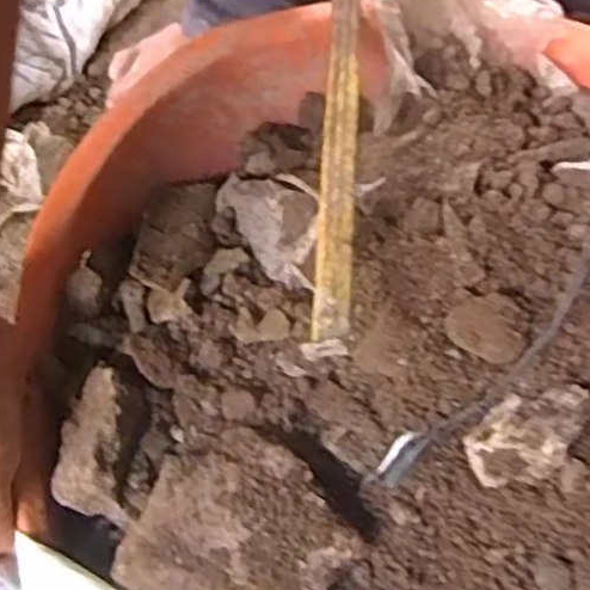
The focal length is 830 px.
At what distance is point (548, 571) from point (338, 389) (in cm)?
11.3

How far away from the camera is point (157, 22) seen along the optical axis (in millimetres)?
681

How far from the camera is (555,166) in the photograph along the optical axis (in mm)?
439

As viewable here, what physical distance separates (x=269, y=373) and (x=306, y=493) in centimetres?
7.2

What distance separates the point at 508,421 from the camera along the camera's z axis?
0.349 meters

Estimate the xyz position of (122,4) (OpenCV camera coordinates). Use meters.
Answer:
(-0.141, -0.238, 0.662)

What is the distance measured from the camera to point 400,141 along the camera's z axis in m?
0.464

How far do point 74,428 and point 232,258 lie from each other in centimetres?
12.6

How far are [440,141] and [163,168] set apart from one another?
0.163 meters

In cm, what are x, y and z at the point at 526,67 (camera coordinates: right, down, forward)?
(13.5, -13.4, 49.6)

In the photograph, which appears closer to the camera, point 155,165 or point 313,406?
point 313,406

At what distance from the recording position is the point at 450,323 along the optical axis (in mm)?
376

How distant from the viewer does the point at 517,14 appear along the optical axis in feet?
1.529

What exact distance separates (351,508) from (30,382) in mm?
172

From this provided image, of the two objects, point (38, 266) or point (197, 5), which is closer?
point (38, 266)

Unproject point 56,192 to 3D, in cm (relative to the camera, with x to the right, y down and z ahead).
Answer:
(-12.9, -5.5, 43.8)

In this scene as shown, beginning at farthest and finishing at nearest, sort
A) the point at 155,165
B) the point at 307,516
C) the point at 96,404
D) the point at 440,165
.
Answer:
1. the point at 155,165
2. the point at 440,165
3. the point at 96,404
4. the point at 307,516

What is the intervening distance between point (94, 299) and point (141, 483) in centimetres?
10.6

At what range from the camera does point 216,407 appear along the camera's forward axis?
1.292ft

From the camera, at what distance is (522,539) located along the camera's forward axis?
1.159 ft

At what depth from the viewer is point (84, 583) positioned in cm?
36.1

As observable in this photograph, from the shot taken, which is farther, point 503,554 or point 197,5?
point 197,5

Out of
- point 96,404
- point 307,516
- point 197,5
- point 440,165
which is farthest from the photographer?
point 197,5
